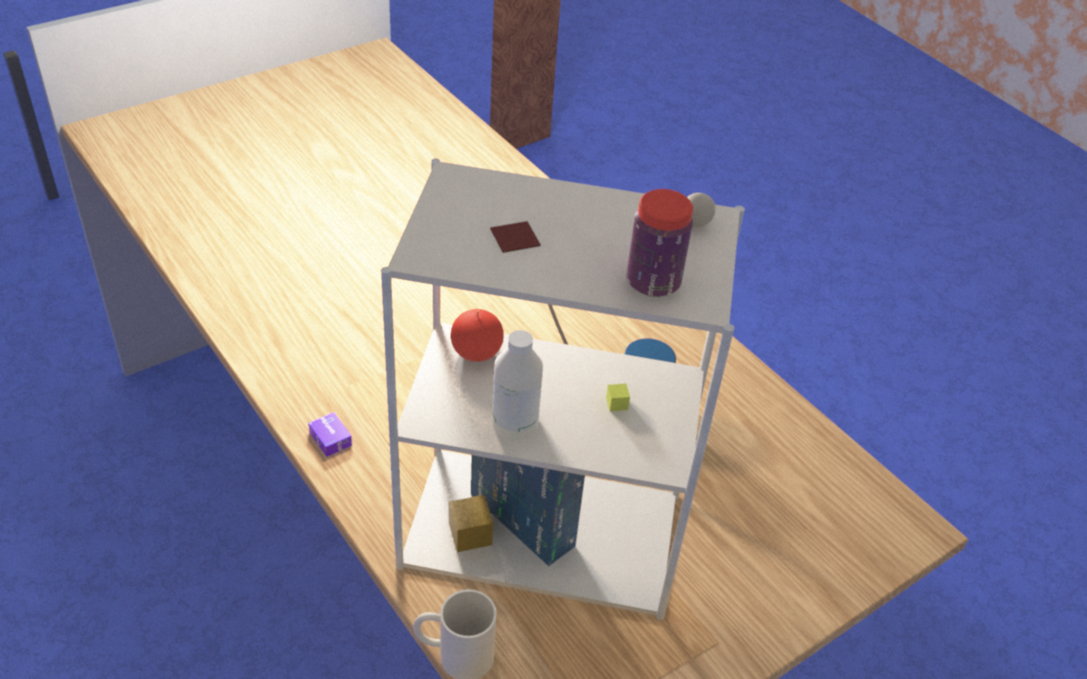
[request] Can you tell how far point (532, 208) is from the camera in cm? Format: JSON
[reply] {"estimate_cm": 132}
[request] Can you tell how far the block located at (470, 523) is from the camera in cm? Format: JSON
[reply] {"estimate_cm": 159}
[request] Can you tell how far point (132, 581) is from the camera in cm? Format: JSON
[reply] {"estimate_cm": 243}
